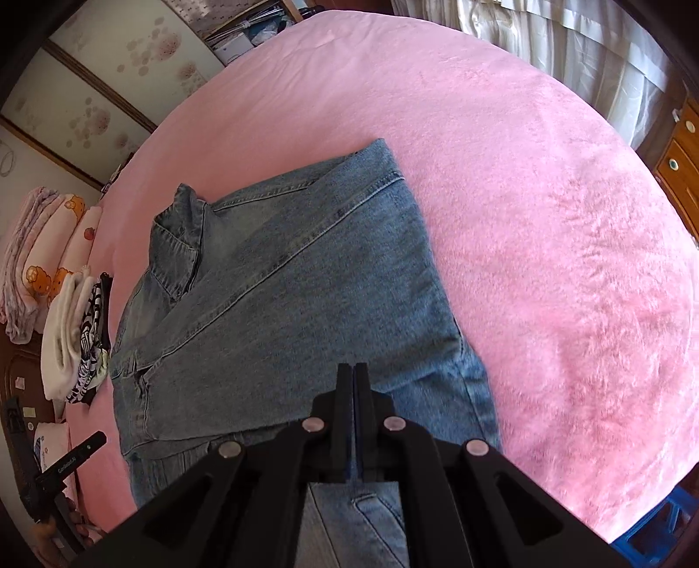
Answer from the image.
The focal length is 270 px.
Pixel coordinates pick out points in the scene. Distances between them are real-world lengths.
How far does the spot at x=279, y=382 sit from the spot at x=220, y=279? roughly 0.144 metres
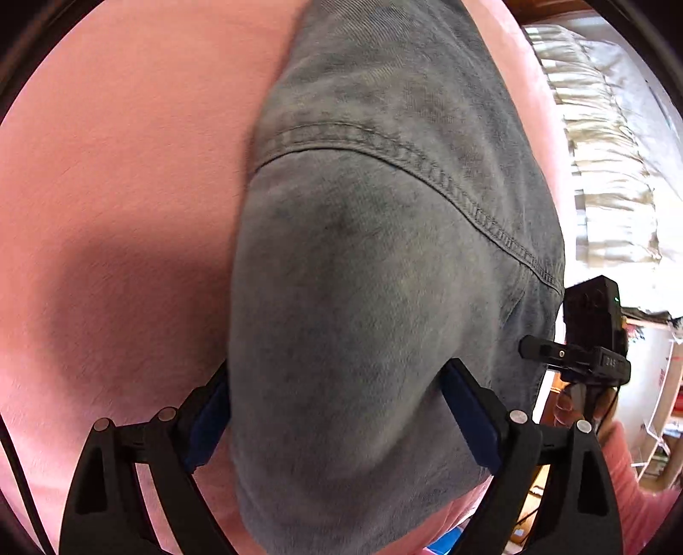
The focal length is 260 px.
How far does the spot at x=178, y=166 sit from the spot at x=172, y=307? roughly 0.066 metres
